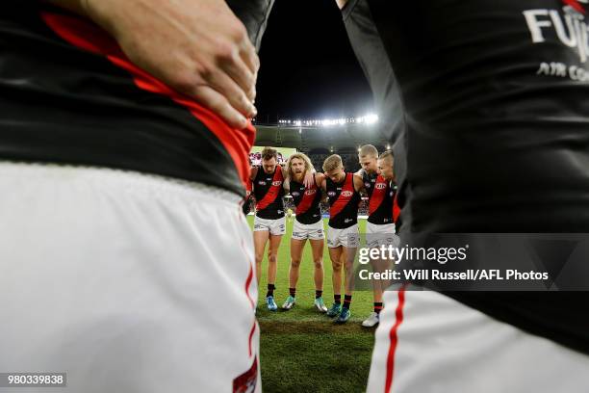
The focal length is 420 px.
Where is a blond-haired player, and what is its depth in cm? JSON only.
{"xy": [341, 231], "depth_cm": 445.9}
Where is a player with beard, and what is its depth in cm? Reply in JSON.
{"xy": [377, 220], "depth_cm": 454.3}
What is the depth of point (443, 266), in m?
1.174
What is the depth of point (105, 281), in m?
1.043
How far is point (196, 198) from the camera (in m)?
1.111
